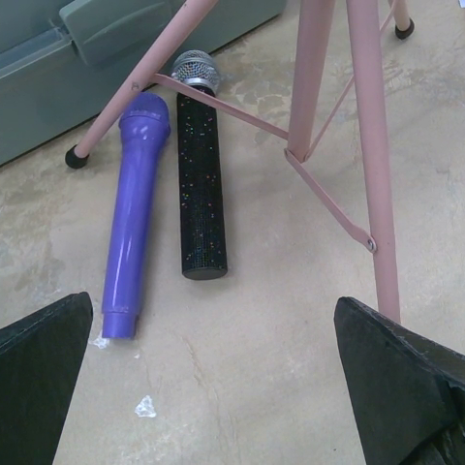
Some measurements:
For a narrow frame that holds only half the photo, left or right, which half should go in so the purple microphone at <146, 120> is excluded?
right
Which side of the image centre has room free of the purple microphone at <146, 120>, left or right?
right
